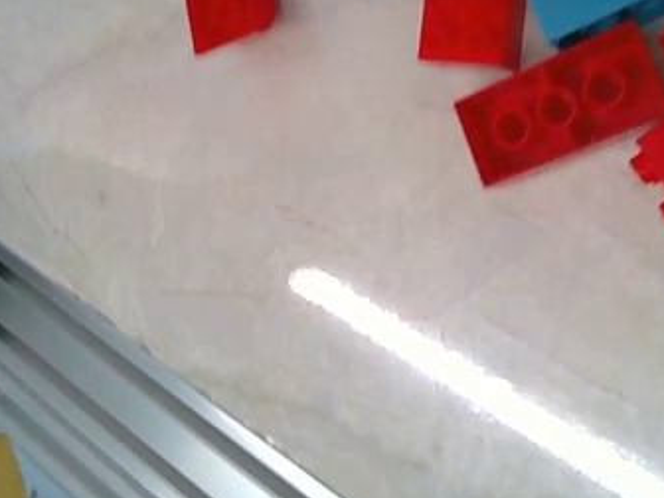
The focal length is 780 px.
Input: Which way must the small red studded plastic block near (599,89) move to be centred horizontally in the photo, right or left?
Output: left
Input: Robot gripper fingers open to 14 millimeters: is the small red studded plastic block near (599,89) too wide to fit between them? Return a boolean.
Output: True
